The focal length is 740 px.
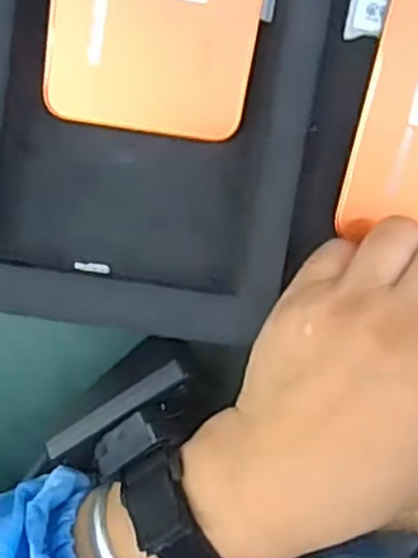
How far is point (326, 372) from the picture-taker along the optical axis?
0.261 meters

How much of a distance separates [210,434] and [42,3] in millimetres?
175

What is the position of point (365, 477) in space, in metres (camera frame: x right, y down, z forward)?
(0.053, 0.069, 0.257)

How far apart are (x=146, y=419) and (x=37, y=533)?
0.060m

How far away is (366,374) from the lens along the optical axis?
255 mm

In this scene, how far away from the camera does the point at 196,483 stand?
0.270 meters

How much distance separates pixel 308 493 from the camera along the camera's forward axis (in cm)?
25.7

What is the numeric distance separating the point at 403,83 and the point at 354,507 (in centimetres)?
15.9

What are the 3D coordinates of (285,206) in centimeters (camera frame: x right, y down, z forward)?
(2.9, -2.7, 29.1)

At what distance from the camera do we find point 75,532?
0.932 ft

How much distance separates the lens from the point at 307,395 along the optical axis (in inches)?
10.36

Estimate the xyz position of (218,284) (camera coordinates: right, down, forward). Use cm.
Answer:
(0.3, 0.3, 31.1)

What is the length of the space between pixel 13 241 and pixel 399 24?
0.548ft

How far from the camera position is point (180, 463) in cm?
27.7

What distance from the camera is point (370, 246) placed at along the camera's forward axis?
0.913 feet

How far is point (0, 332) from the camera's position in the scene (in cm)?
32.3
